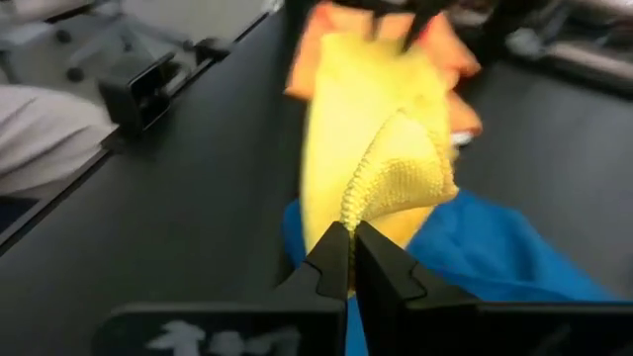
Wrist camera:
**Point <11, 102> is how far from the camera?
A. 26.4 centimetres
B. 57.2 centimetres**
B

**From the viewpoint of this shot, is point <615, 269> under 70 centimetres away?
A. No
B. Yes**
B

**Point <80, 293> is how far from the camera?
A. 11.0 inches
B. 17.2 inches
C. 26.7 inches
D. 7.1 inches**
D

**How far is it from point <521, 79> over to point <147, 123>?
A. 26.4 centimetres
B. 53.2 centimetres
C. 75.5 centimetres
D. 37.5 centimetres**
B

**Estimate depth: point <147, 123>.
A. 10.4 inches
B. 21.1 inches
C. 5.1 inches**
A

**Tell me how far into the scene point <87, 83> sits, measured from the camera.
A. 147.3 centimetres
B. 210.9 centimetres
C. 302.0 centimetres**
A

